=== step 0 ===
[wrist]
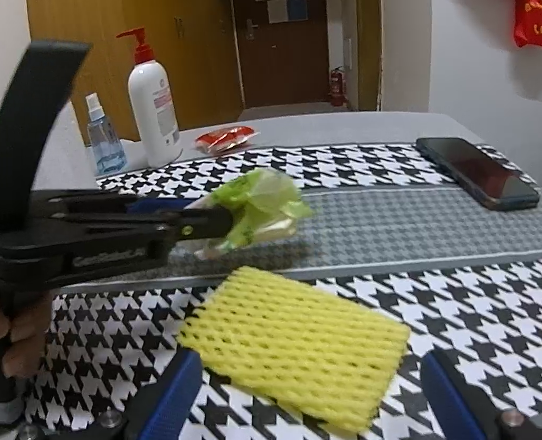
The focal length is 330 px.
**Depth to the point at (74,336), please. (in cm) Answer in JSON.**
{"value_cm": 19.2}

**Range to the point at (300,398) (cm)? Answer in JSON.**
{"value_cm": 12.8}

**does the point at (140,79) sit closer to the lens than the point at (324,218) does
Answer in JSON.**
{"value": false}

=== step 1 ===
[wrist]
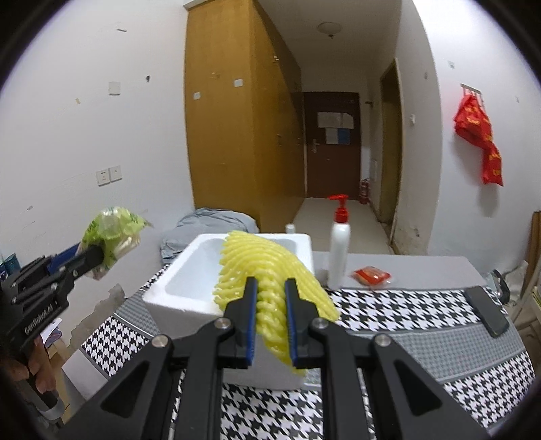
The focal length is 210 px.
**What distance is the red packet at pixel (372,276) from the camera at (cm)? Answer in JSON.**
{"value_cm": 41.5}

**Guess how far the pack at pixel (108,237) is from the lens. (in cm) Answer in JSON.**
{"value_cm": 13.8}

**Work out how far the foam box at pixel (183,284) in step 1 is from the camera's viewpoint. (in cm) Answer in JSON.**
{"value_cm": 24.4}

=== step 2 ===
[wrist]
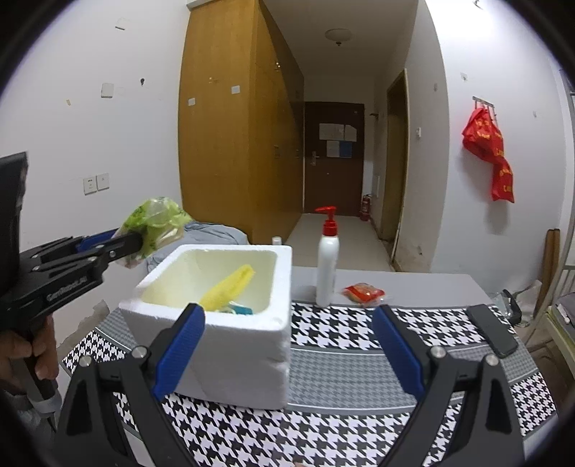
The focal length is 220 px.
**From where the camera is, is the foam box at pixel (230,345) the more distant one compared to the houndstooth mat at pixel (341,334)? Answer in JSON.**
{"value": false}

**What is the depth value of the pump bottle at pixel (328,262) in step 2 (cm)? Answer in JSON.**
{"value_cm": 39.8}

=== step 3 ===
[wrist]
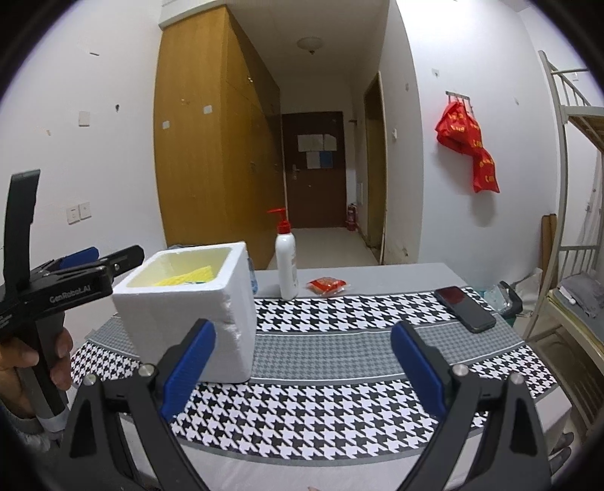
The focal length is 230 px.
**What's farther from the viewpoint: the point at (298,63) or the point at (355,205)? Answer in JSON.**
{"value": "point at (355,205)"}

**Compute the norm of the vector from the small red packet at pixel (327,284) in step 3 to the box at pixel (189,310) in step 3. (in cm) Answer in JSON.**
{"value_cm": 34.3}

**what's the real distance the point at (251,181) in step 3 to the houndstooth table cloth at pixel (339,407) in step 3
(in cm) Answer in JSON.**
{"value_cm": 205.9}

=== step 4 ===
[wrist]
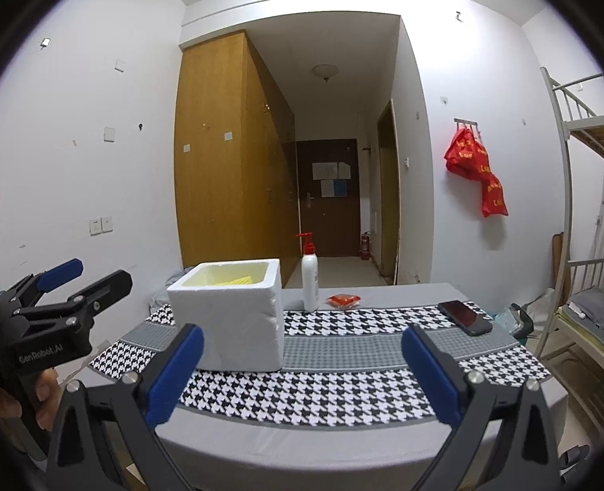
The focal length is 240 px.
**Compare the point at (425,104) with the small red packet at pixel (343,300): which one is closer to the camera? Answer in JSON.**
{"value": "small red packet at pixel (343,300)"}

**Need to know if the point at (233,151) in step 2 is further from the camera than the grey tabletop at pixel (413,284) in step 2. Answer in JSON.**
{"value": true}

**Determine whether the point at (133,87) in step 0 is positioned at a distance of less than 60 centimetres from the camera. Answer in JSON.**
{"value": true}

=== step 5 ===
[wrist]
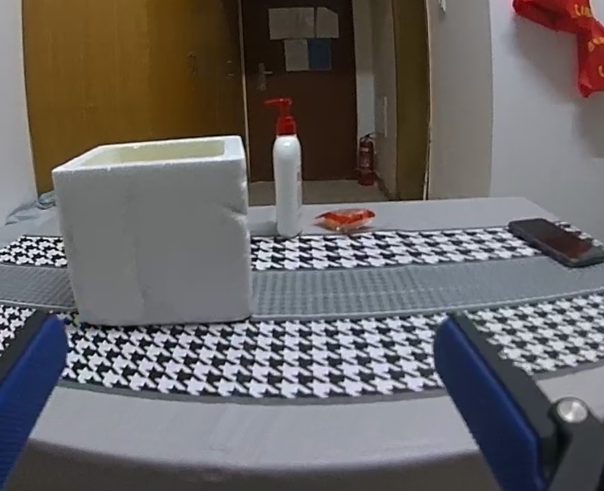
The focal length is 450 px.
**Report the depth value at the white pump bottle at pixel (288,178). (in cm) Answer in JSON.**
{"value_cm": 62.3}

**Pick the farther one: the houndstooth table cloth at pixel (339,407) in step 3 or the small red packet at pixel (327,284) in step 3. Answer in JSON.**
{"value": "small red packet"}

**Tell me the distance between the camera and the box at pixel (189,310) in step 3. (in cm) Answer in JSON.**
{"value_cm": 23.7}

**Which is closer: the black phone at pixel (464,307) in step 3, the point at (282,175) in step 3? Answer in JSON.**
{"value": "black phone at pixel (464,307) in step 3"}

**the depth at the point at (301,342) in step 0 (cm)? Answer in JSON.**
{"value_cm": 15.1}

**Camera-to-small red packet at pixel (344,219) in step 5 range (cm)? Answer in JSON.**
{"value_cm": 66.1}

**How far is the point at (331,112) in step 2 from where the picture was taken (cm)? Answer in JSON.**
{"value_cm": 325.8}

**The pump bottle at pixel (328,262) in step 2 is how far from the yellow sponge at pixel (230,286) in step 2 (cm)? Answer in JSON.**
{"value_cm": 21.5}

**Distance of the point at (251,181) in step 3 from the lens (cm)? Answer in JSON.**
{"value_cm": 203.0}

